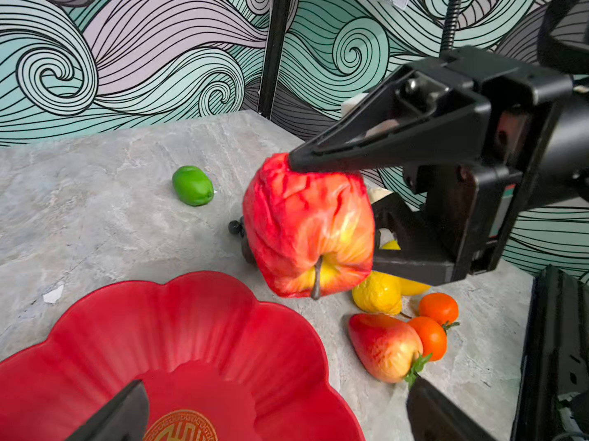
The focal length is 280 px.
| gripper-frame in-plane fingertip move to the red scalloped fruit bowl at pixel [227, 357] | Left 1.7 inches, down 4.9 inches |
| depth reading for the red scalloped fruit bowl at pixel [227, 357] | 10.1 inches |
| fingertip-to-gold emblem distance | 6.7 inches |
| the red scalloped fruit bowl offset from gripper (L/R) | Left 1.7 inches |
